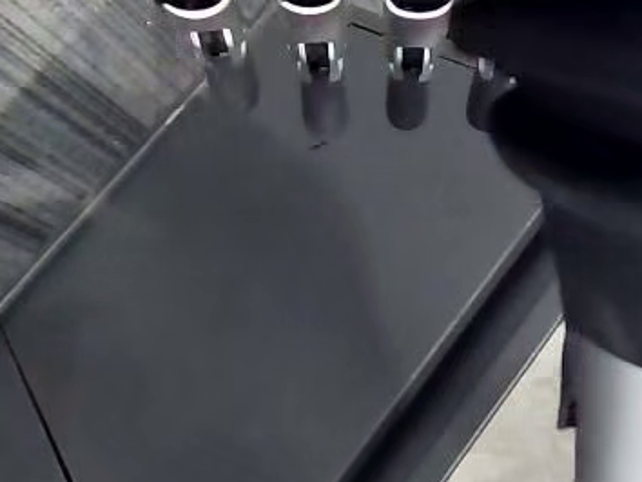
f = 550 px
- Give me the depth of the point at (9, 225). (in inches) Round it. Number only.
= 27
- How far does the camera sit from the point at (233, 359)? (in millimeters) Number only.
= 344
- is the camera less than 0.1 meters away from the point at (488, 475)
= nope
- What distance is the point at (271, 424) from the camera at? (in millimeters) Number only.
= 314
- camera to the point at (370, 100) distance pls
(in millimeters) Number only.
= 369
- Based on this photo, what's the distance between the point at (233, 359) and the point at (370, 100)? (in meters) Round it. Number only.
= 0.19
